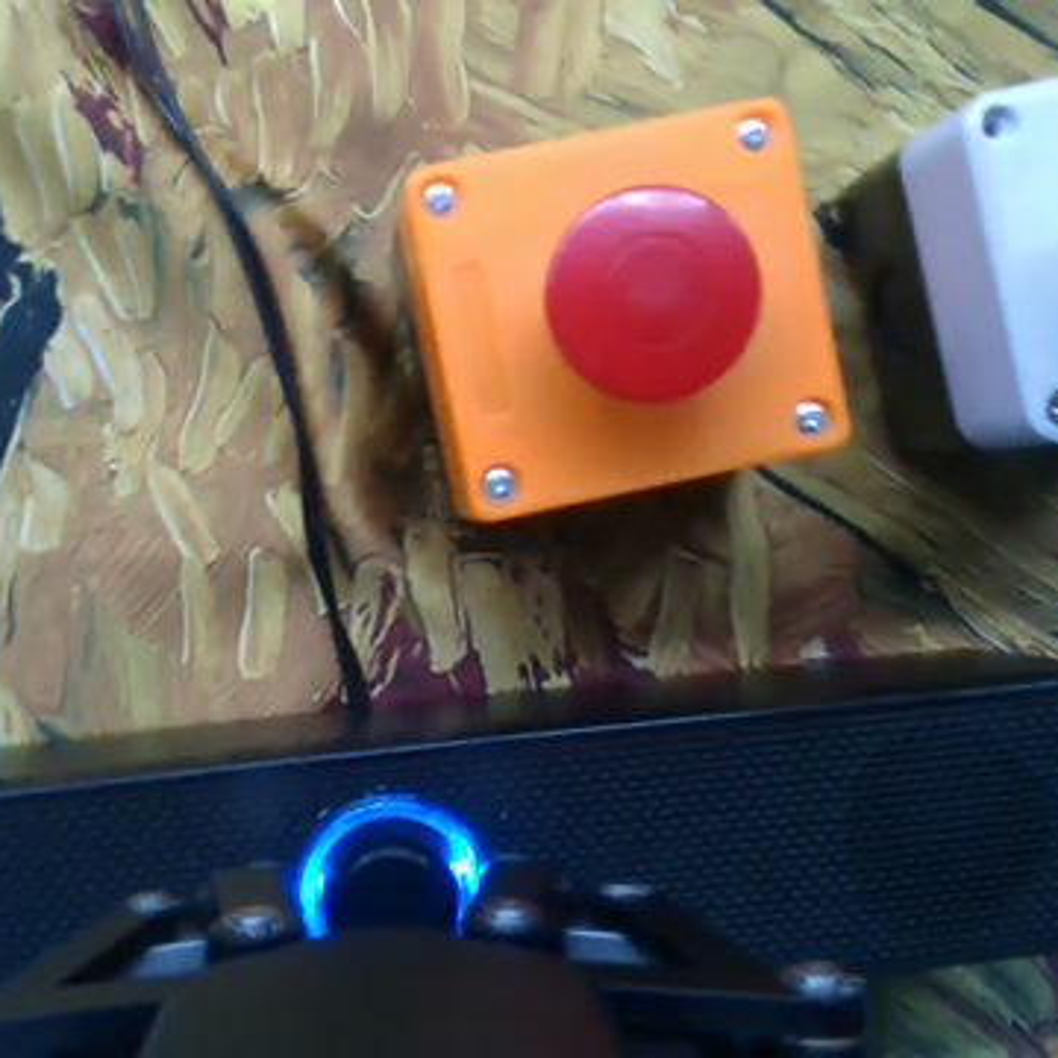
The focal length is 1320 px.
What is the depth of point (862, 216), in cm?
31.8
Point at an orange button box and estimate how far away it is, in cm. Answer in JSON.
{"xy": [627, 304], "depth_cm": 23.5}
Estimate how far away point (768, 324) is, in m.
0.260
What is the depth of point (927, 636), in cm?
32.5
